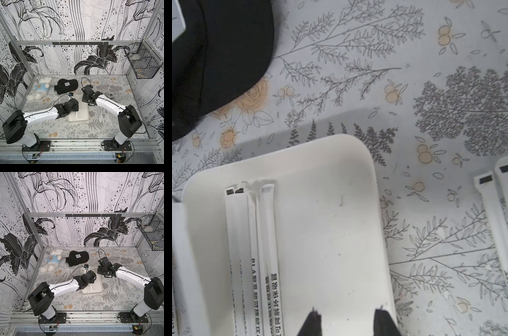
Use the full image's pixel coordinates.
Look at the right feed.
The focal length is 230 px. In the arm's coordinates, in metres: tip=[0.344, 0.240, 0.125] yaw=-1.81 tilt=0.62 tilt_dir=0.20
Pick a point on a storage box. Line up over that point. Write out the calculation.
Storage box: at (328, 219)
Where the gripper would land: (383, 269)
Gap right in the picture ~ -0.052 m
Gap up in the picture ~ 0.038 m
Picture right, in the arm's axes = (cos(yaw), sin(yaw)) = (cos(-1.81), sin(-1.81)) = (-0.237, -0.972)
Picture up, in the arm's axes = (-sin(yaw), cos(yaw)) = (0.972, -0.237)
Move = gap right * picture right + gap up * picture up = -0.052 * (-0.237, -0.972) + 0.038 * (0.972, -0.237) = (0.049, 0.042) m
Target = tip + move = (0.344, 0.240) + (0.049, 0.042) = (0.393, 0.282) m
Length of the move = sqrt(0.049**2 + 0.042**2) = 0.065 m
Lined up already (within 0.02 m)? 0.065 >= 0.02, so no
